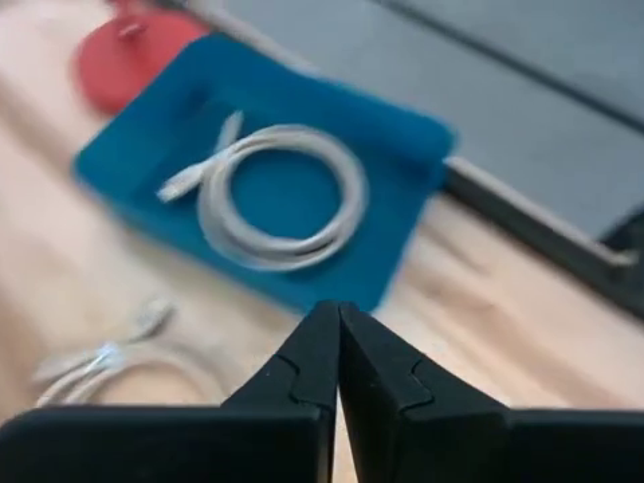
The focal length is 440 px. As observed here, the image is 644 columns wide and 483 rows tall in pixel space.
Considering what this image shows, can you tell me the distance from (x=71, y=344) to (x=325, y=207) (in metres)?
0.23

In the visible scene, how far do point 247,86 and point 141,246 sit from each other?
0.606 ft

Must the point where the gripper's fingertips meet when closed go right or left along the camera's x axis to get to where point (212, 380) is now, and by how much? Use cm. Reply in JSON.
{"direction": "left", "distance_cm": 8.5}

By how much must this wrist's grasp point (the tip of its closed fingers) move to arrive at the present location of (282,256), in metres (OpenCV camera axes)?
(-0.037, -0.007, 0.240)

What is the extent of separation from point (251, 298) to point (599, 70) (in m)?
2.08

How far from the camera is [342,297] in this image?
0.35 metres

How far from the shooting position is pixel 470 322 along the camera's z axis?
35.1cm

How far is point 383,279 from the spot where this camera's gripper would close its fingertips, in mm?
256

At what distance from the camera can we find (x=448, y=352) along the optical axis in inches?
13.30

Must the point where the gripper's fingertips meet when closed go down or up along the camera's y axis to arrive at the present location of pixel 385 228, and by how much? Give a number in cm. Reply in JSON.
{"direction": "up", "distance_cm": 3.0}

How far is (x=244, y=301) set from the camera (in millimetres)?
347

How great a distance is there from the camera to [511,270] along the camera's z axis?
375 millimetres

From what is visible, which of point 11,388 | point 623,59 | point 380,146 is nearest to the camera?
point 11,388

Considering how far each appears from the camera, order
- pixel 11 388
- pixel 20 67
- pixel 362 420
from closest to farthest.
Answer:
pixel 362 420
pixel 11 388
pixel 20 67

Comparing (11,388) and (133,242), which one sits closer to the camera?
(11,388)

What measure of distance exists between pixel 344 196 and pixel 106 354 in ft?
0.77

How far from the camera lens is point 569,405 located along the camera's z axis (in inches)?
12.77

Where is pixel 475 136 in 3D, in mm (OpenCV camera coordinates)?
(567, -390, 1645)

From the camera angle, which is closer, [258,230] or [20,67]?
[258,230]

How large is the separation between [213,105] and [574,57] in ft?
6.50

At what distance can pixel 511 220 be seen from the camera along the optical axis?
386 millimetres

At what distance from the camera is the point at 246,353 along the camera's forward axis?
0.33 m

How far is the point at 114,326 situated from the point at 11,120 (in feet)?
0.86

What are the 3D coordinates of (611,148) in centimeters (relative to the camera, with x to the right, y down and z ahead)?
(106.2, -34.3, 165.5)

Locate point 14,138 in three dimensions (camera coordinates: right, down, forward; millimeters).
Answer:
(-306, -102, 412)

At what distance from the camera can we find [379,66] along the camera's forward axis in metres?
1.81

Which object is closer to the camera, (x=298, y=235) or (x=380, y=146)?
(x=298, y=235)
